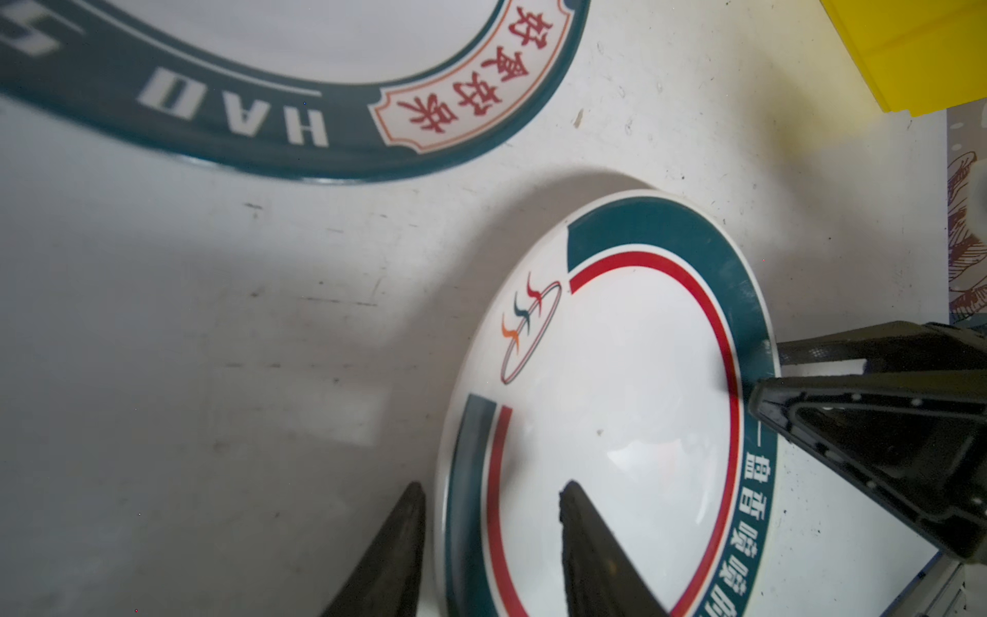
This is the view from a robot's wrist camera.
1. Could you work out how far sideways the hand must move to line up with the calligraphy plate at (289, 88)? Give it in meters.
The arm's lateral step to align the jaws with the calligraphy plate at (289, 88) is 0.045 meters to the left.
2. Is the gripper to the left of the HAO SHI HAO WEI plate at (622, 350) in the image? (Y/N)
Y.
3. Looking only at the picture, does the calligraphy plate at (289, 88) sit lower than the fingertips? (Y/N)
N.
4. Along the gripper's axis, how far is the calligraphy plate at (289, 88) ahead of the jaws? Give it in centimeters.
The remaining forward travel before the fingers are even with the calligraphy plate at (289, 88) is 2.6 centimeters.
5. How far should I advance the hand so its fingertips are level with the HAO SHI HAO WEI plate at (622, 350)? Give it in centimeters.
For the fingertips to be even with the HAO SHI HAO WEI plate at (622, 350), the arm must advance 4.7 centimeters.
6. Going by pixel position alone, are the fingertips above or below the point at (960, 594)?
The fingertips appear above the point at (960, 594) in the 2D image.
